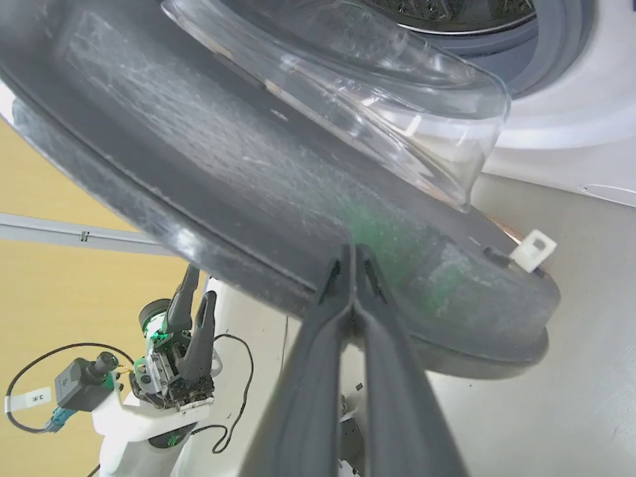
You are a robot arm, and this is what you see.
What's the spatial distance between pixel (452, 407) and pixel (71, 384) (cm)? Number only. 61.4
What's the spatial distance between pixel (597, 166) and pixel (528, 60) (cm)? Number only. 19.5
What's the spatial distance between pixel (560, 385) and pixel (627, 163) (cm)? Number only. 38.6
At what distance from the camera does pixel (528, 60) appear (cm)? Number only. 24.5
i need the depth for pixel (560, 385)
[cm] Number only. 50.2
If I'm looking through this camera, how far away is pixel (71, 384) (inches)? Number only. 11.4
